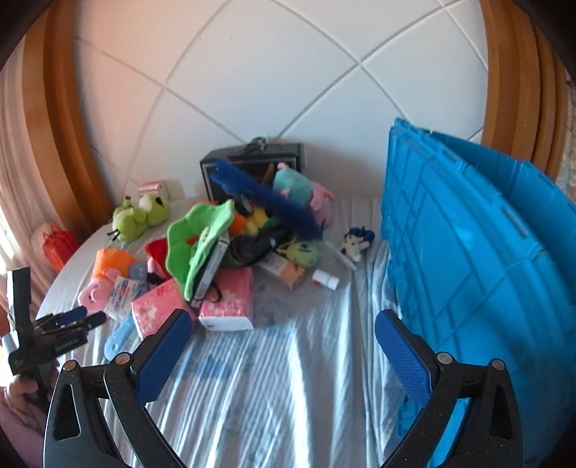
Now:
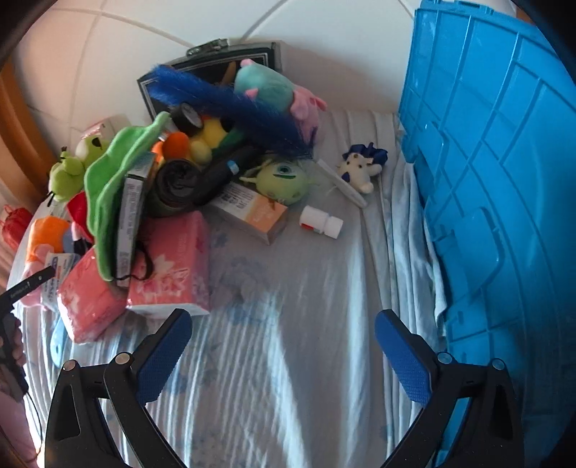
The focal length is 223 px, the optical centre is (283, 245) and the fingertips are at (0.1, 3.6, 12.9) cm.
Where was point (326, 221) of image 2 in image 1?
[328, 279]
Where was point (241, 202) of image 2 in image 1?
[276, 265]
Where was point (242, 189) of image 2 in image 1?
[277, 257]
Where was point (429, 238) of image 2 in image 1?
[397, 288]
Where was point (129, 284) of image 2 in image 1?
[201, 305]
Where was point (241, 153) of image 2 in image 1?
[277, 233]
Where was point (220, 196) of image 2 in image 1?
[263, 260]
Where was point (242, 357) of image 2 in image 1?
[271, 355]
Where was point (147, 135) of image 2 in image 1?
[229, 217]
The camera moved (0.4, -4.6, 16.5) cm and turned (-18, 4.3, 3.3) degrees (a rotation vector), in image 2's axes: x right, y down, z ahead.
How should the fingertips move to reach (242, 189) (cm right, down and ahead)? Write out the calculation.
Match in image 1: (277, 257)
Lens distortion: too large to triangulate
Estimated depth ≈ 28.3 cm
Right of the camera ≈ -5.4 cm
Down from the camera ≈ -7.3 cm
Offset = (right, down, depth) - fingertips = (-5.4, -7.3, 28.3) - (0.1, 3.6, 12.9) = (-5.5, -10.9, 15.4) cm
Is that point where the fingertips would close? no
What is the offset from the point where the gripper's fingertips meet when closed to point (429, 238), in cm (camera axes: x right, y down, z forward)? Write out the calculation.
Match in image 1: (397, 288)
Lens distortion: too large to triangulate
Estimated depth ≈ 24.5 cm
Right of the camera ≈ 19.0 cm
Down from the camera ≈ -0.9 cm
Offset = (right, down, depth) - fingertips = (19.0, -0.9, 24.5) - (0.1, 3.6, 12.9) = (18.9, -4.5, 11.6) cm
Is that point where the fingertips would close? no
